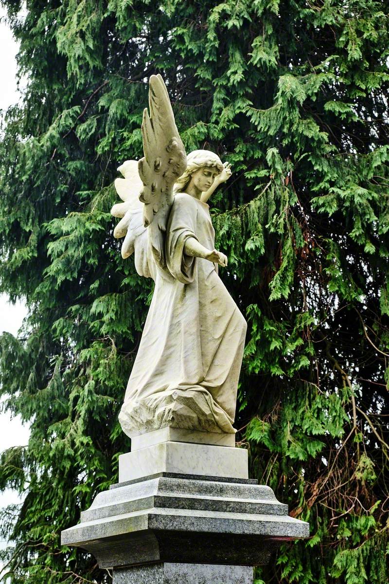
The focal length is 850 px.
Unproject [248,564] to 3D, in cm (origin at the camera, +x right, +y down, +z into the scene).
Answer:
(29, 145, 454)

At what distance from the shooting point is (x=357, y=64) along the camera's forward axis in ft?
32.6

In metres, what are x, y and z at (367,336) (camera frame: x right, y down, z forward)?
(1.96, 0.50, 9.64)

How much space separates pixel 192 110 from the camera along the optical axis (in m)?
10.7

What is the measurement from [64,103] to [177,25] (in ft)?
6.11

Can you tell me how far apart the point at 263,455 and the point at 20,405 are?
10.7ft

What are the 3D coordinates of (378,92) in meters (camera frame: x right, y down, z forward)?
(2.30, -2.48, 10.61)

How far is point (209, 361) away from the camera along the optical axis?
4844 millimetres

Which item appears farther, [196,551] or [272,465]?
[272,465]

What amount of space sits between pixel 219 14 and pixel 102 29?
1812mm

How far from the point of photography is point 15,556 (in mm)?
10281

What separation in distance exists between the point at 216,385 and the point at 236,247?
4.89 meters

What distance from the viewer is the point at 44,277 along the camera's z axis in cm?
1078

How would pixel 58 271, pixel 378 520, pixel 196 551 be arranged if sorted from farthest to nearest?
pixel 58 271 > pixel 378 520 > pixel 196 551

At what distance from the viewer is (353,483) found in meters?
9.31

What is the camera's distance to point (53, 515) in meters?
10.1

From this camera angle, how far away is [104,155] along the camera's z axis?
11.0 meters

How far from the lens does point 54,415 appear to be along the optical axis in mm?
10859

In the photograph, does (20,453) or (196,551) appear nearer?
(196,551)

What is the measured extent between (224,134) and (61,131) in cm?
227

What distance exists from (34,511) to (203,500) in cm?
651

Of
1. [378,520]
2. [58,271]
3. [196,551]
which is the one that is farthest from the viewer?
[58,271]
